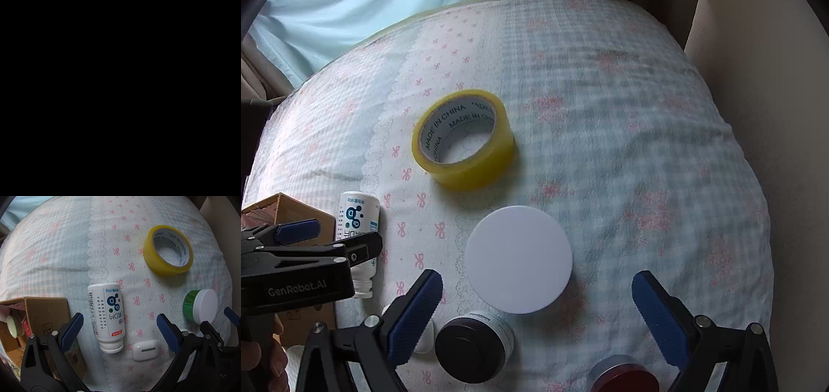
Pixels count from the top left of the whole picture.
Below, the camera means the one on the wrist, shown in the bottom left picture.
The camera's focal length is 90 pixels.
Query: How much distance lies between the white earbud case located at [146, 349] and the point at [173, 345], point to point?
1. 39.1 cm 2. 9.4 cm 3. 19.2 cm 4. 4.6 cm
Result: 2.
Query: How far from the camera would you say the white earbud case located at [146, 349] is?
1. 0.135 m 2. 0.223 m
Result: 1.
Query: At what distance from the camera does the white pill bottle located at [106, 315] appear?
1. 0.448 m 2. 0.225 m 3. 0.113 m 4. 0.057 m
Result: 3.
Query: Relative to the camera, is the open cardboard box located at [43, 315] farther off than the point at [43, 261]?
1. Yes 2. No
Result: 2.
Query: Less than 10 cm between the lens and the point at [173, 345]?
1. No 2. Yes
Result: 2.
